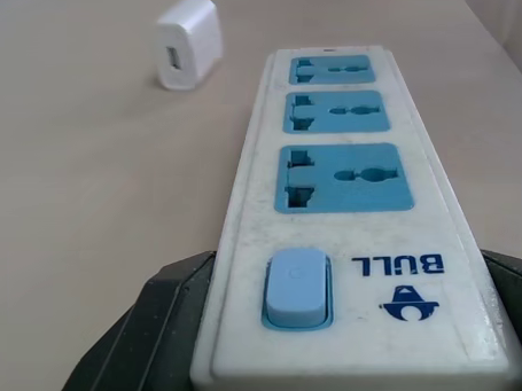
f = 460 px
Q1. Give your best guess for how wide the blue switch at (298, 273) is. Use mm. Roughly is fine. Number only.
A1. 11

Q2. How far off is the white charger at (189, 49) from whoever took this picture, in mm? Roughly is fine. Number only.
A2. 221

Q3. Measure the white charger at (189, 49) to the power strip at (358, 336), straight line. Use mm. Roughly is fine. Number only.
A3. 191

